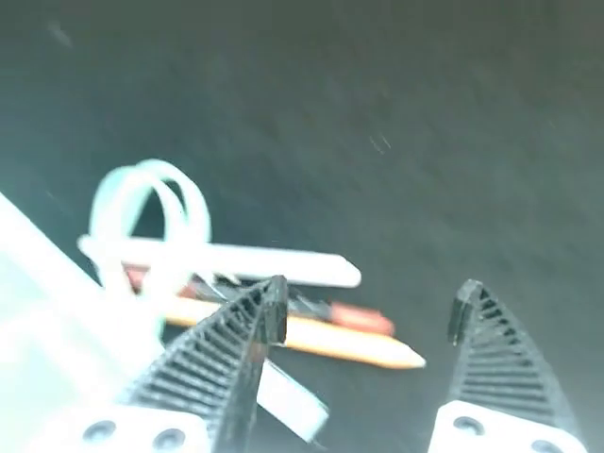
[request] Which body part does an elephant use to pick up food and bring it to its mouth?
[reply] Its trunk
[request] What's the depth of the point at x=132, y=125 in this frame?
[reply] approx. 277 mm
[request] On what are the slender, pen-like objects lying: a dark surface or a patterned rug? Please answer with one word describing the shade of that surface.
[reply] Dark
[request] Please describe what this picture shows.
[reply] Two dark, ribbed gripper fingers reach over a dark surface on which several slender, pen-like objects lie near pale loops and a bright, overexposed area on the left.
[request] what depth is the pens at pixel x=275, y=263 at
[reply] approx. 235 mm
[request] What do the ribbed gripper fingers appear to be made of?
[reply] Flexible rubber or plastic
